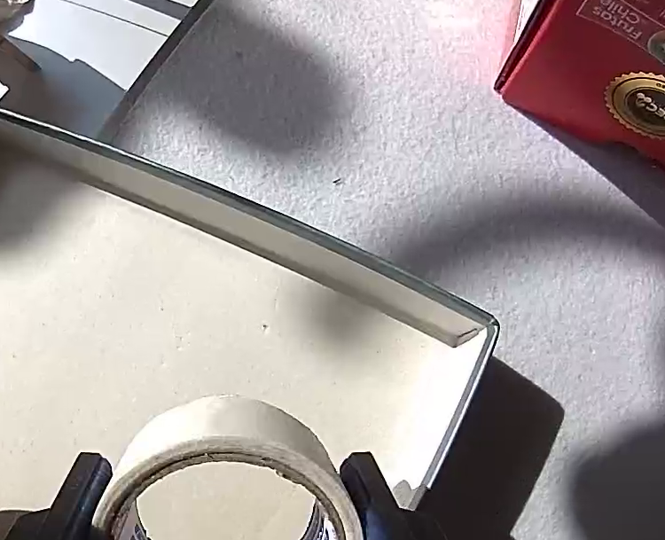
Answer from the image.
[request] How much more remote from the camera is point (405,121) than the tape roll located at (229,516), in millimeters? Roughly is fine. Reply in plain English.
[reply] The front-to-back separation from the tape roll located at (229,516) back to point (405,121) is 34 mm.
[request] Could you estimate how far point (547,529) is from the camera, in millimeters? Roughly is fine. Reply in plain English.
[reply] Point (547,529) lies at roughly 164 mm from the camera.
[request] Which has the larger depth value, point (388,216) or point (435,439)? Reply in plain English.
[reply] Of point (388,216) and point (435,439), the one farther from the camera is point (388,216).
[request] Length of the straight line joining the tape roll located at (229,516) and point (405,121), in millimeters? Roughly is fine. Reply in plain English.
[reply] The distance from the tape roll located at (229,516) to point (405,121) is 145 mm.
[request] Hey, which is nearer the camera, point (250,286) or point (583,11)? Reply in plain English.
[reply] Out of point (250,286) and point (583,11), closest to the camera is point (583,11).
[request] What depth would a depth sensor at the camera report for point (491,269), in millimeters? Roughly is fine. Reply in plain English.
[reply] The estimated depth of point (491,269) from the camera is 180 mm.
